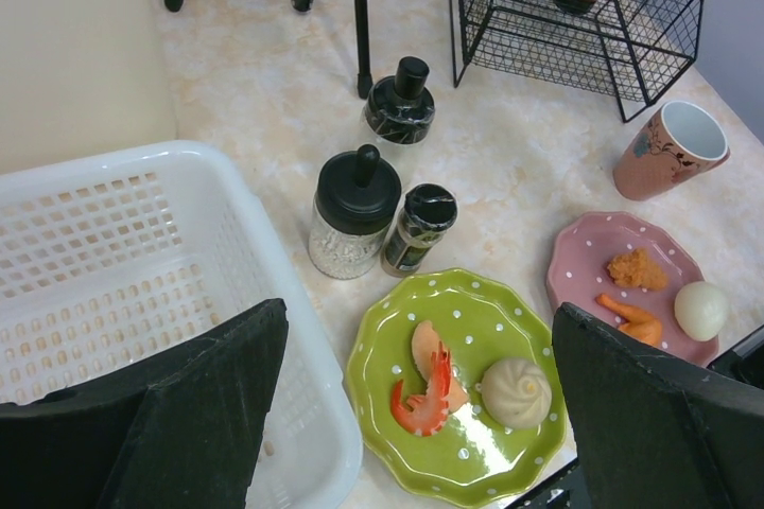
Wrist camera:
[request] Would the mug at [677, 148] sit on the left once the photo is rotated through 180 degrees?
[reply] Yes.
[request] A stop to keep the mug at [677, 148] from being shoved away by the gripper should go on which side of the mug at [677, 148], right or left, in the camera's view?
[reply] Right.
